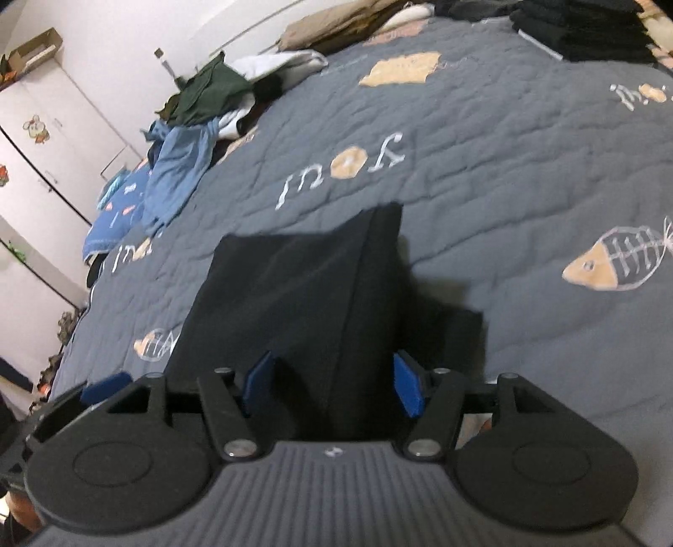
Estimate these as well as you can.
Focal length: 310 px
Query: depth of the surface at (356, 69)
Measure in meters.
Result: Approximately 0.724 meters.
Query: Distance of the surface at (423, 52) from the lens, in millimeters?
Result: Depth: 618 millimeters.
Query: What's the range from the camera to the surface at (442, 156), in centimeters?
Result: That's 34.1 centimeters.
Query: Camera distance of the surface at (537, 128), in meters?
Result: About 0.285 meters.
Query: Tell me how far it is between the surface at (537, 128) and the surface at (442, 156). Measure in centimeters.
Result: Around 13.2 centimeters.
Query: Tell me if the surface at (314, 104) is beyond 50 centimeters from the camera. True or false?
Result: True
